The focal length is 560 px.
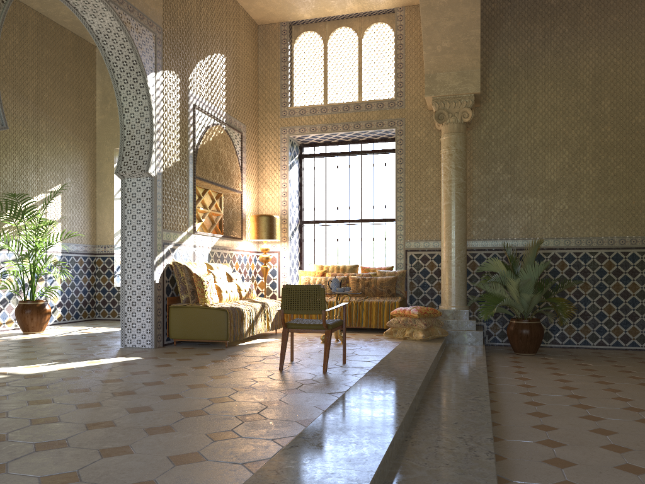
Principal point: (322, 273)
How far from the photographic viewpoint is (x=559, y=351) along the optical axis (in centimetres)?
1238

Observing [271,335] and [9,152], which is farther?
[9,152]

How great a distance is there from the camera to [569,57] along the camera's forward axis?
1283 centimetres

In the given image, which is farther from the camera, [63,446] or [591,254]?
[591,254]

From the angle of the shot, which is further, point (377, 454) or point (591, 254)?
point (591, 254)

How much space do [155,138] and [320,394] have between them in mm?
6215

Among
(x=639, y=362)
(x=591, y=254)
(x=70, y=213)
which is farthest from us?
(x=70, y=213)

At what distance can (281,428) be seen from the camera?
16.1ft

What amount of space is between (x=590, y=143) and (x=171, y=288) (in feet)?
32.1

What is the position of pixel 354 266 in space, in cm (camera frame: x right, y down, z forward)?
(80, -17, 1400)

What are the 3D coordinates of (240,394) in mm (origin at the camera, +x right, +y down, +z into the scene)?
(-917, 1360, 6273)

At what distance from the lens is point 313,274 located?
14.0 meters

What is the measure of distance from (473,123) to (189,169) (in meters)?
6.84

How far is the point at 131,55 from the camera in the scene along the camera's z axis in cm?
964

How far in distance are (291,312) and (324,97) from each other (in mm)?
8559

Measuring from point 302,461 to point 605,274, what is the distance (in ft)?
35.7

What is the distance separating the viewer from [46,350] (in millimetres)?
9894

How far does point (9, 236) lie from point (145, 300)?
17.9ft

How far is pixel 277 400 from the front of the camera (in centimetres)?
597

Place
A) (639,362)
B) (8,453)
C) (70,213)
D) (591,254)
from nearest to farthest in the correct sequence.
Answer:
(8,453), (639,362), (591,254), (70,213)

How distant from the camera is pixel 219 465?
395 centimetres

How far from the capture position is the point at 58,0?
13.5 metres

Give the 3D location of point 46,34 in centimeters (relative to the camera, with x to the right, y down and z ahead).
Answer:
(-713, -615, 1440)
